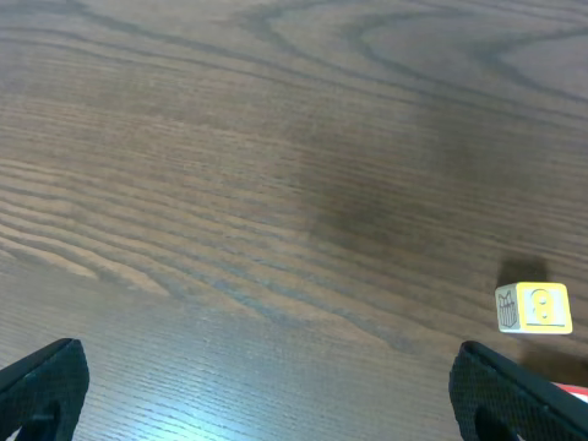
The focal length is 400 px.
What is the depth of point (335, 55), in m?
0.339
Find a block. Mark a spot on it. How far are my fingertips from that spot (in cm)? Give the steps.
Where the fingertips would meet: pixel (261, 361), depth ≈ 9.5 cm
Block: pixel (533, 304), depth ≈ 24.1 cm
Ahead = object depth − fingertip depth = 24.1 − 9.5 = 14.6 cm
Right of the fingertips ≈ 16.5 cm
Down from the fingertips ≈ 1.7 cm
Straight-line distance = √(ahead² + right² + down²) = √(14.6² + 16.5² + 1.7²) = 22.1 cm
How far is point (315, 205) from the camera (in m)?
0.305
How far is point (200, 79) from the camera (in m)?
0.347
